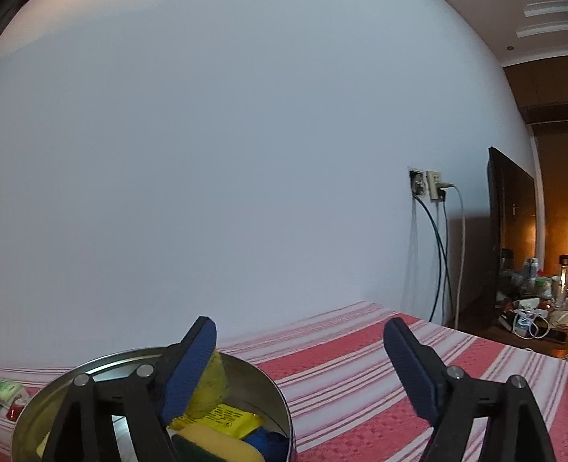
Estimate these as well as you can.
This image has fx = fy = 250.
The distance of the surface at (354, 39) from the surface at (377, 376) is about 0.767 metres.
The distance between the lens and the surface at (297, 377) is 0.286 metres.
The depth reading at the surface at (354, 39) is 0.522 metres.
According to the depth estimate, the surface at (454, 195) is 0.736 metres from the camera.
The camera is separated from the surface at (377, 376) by 0.260 metres.
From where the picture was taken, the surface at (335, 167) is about 0.508 metres away.
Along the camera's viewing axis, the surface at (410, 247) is 0.624 metres out.
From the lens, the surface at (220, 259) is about 0.409 metres away.
